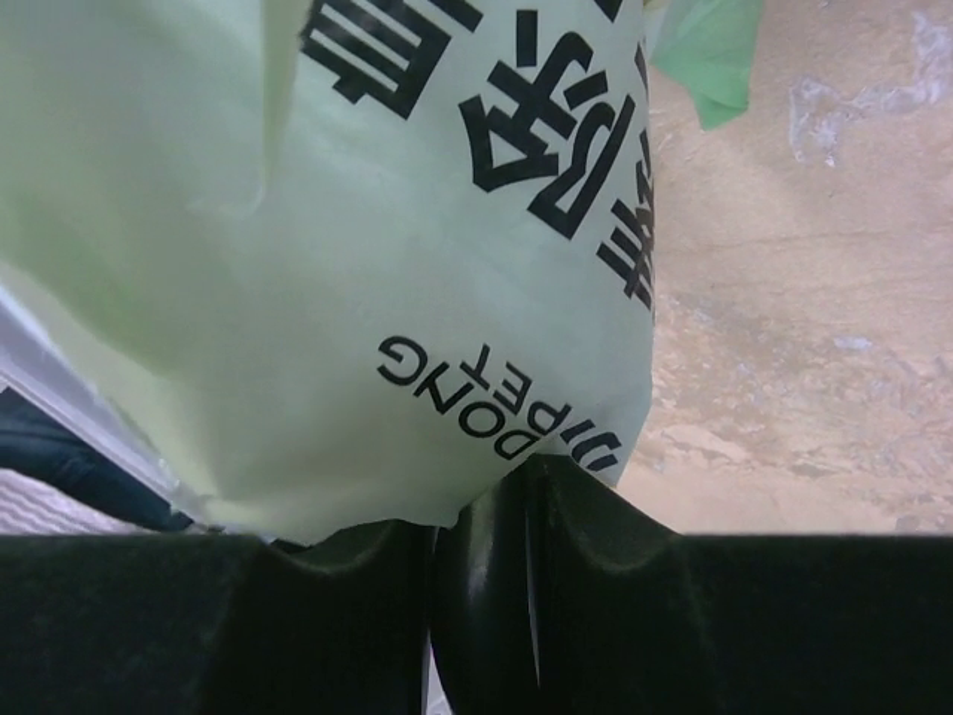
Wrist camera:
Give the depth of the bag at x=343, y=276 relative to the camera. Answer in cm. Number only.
6.7
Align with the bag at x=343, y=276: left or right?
left
